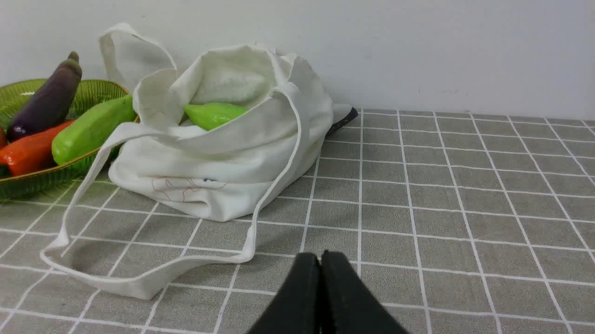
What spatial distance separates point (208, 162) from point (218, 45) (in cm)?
22.8

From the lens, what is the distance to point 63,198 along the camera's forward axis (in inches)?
16.38

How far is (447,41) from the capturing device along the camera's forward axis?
524 mm

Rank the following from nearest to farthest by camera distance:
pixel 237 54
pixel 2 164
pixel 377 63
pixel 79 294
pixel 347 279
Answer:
pixel 347 279 < pixel 79 294 < pixel 2 164 < pixel 237 54 < pixel 377 63

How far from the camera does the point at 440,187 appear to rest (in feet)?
1.441

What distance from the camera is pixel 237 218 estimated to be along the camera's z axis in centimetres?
39.5

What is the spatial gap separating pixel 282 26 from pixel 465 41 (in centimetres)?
22.7

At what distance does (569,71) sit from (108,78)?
59.6cm

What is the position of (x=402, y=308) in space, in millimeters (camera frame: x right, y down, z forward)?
(71, 100, 313)

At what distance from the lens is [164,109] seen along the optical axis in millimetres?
474

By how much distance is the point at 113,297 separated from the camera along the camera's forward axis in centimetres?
32.0

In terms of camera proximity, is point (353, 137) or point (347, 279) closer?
point (347, 279)

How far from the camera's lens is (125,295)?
32.0 cm

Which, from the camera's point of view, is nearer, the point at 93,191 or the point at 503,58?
the point at 93,191

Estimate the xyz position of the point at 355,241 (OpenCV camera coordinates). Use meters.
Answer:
(0.043, 0.059, 0.371)

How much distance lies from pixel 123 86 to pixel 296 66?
28.1 centimetres

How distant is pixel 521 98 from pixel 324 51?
267 millimetres

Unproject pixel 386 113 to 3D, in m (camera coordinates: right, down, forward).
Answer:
(0.109, -0.084, 0.578)

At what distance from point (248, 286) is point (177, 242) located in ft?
0.271

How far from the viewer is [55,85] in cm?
51.6

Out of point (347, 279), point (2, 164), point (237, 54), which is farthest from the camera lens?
point (237, 54)

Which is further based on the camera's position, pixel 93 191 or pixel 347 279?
pixel 93 191

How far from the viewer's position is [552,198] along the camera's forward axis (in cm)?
42.3
